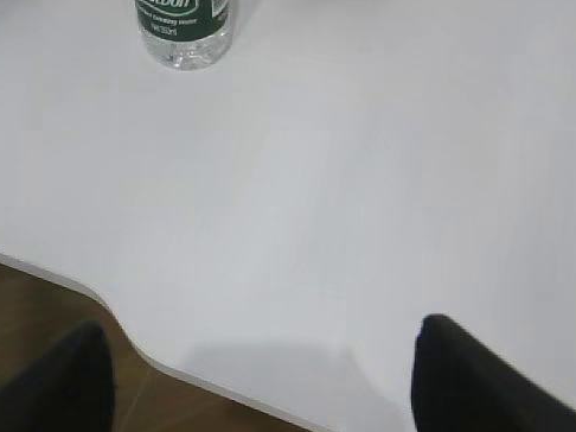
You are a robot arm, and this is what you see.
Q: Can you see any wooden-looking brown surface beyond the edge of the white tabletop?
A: Yes, a brown surface shows below the table's edge.
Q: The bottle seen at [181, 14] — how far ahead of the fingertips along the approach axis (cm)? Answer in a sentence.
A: That'd be 24.6 cm.
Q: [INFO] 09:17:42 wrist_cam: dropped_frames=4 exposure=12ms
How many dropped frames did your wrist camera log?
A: The log shows 4 dropped frames.
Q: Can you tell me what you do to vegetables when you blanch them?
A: Boil them briefly, then chill in ice water
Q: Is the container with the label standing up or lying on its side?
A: Standing upright
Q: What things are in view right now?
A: I can see a white tabletop, the lower part of a clear bottle with a green label, a brown surface below the table, and two dark blurred shapes at the bottom that are probably my gripper's fingers.
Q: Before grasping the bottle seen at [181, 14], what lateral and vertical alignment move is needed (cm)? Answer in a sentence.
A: Correction is 4.2 cm left and 5.4 cm up.
